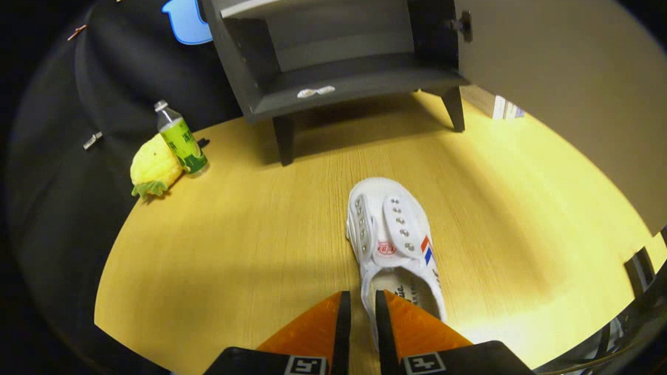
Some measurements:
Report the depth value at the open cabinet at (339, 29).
43.1 centimeters.
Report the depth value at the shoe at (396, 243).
18.7 centimeters.
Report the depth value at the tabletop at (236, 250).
30.2 centimeters.
